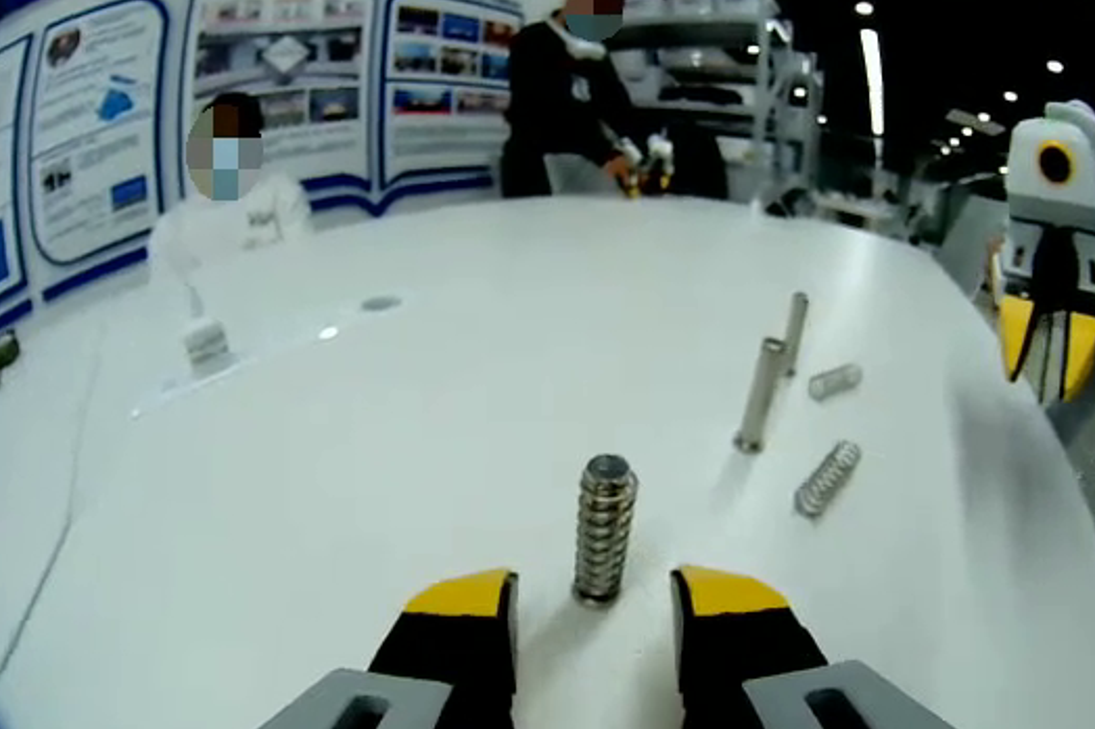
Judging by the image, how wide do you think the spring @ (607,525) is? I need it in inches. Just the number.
0.6
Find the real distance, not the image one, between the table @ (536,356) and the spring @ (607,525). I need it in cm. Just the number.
19.6
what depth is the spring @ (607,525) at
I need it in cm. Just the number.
11.5
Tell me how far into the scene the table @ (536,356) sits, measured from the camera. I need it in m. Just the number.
0.300
